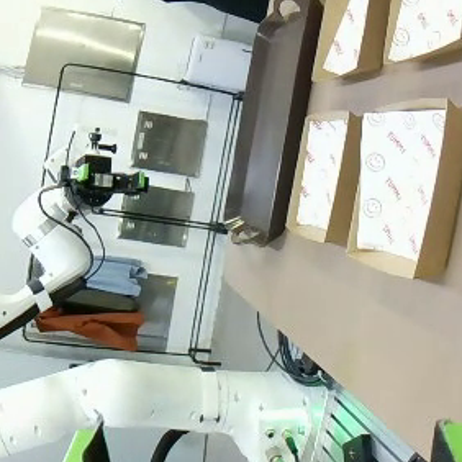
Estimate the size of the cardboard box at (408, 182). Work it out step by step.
True size ~ 15.0 cm
Opposite edges: (395, 274), (420, 101)
Apparent size = sqrt((420 - 395)**2 + (274 - 101)**2) = 175 px
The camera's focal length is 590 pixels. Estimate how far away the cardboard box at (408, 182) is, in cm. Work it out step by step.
Distance from the camera = focal length * true size / apparent size = 590 * 15.0 / 175 = 50.6 cm
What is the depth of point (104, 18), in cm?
405.9
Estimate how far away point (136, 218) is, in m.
4.305
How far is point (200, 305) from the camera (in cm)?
448.4
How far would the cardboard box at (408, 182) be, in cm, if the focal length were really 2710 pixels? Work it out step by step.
Distance from the camera = focal length * true size / apparent size = 2710 * 15.0 / 175 = 232.3 cm
